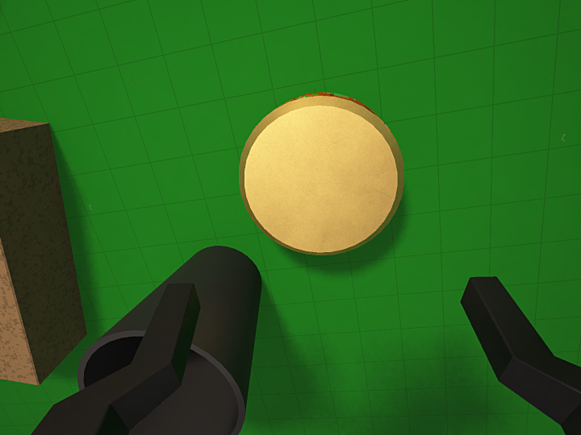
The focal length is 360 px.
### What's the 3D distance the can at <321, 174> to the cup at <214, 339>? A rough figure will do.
4 inches

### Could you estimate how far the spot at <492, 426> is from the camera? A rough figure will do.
11 inches

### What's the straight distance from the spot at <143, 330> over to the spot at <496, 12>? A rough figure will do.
9 inches

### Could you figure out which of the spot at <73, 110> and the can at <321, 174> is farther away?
the spot at <73, 110>

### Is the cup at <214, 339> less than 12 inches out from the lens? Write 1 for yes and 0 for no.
1

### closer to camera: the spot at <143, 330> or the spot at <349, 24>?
the spot at <143, 330>

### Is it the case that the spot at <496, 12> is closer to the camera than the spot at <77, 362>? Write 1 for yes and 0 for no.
1

